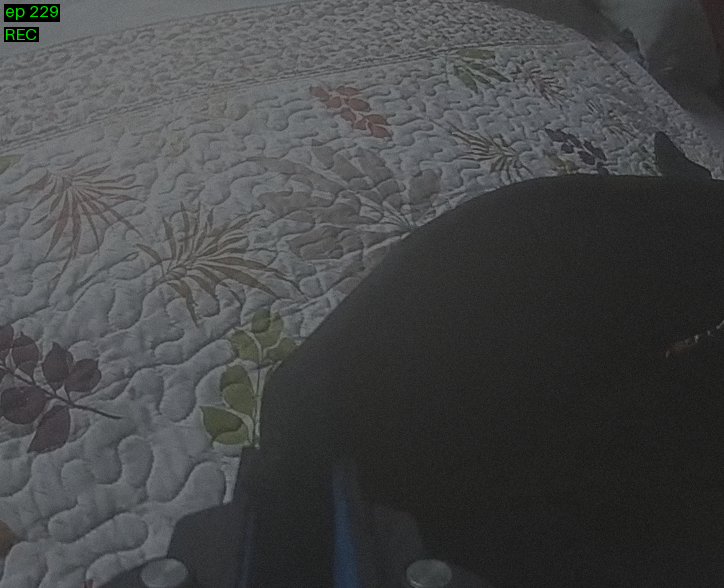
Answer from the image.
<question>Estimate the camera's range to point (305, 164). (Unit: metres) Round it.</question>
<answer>0.45 metres</answer>
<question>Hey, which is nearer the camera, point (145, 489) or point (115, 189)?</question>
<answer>Point (145, 489)</answer>
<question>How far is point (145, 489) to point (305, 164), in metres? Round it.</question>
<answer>0.29 metres</answer>
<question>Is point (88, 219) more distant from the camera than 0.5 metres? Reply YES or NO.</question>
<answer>NO</answer>
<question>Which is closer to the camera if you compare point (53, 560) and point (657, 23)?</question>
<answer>Point (53, 560)</answer>
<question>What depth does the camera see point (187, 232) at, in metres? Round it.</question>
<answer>0.37 metres</answer>
